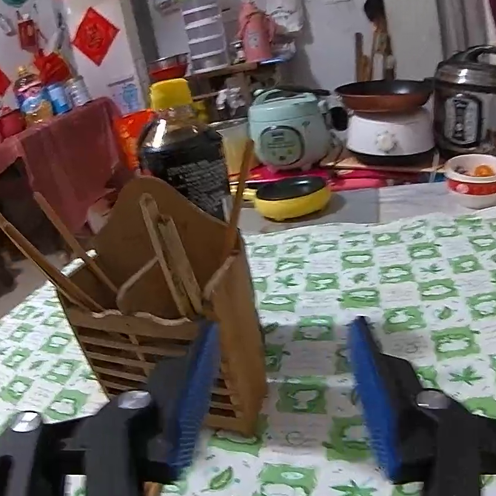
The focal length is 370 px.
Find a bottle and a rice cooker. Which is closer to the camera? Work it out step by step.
Bottle: at (180, 151), depth ≈ 27.1 cm
Rice cooker: at (288, 126), depth ≈ 89.7 cm
Compare the depths: 27.1 < 89.7
Answer: bottle
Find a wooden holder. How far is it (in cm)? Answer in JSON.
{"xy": [123, 348], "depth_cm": 25.5}
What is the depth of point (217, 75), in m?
2.049
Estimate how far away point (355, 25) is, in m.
2.071
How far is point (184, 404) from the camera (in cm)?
7.9
